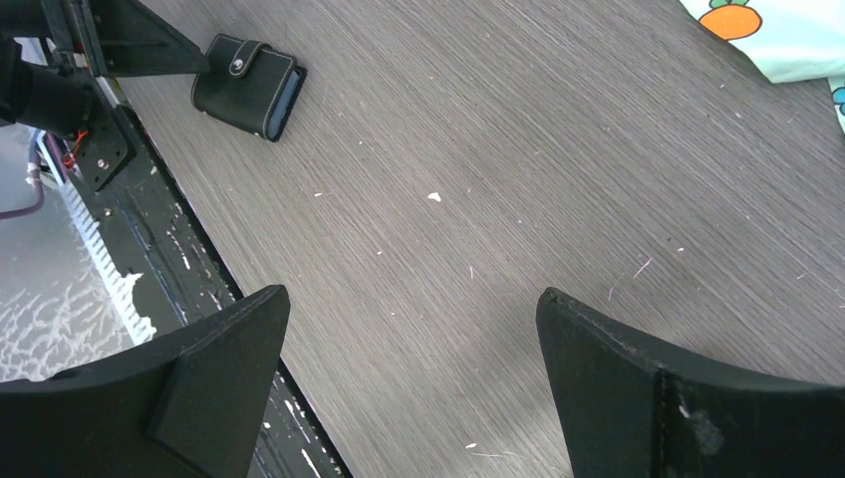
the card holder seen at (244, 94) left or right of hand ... left
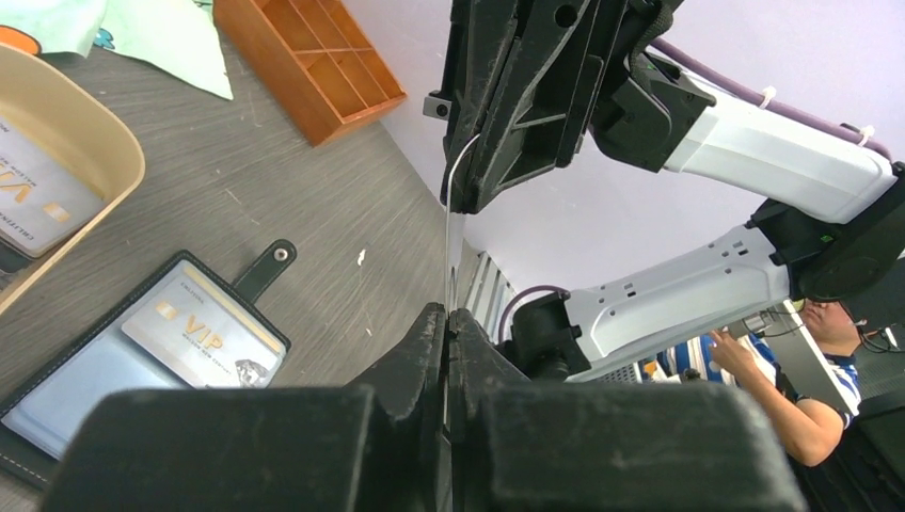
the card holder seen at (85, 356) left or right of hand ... left
